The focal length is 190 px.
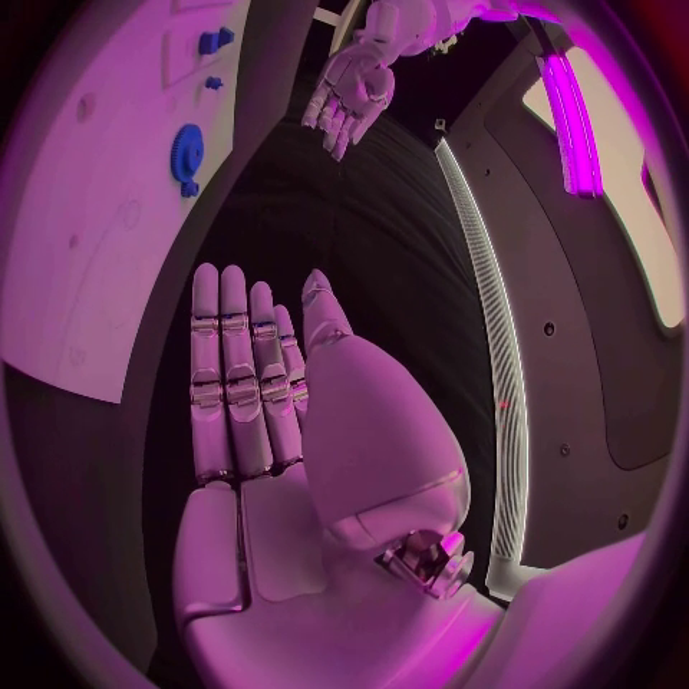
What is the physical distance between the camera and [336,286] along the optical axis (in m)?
0.687
